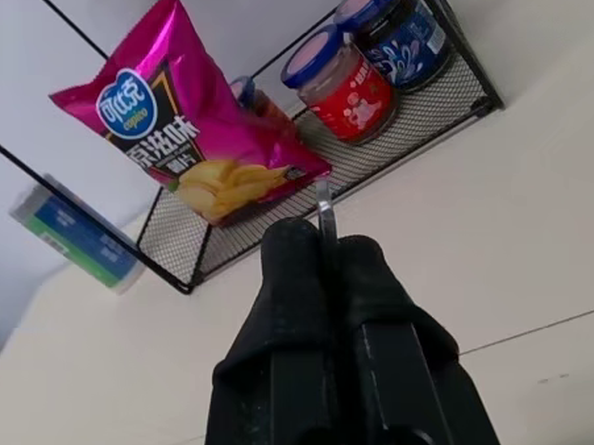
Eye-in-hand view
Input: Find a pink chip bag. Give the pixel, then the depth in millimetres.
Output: (189,125), 371 millimeters
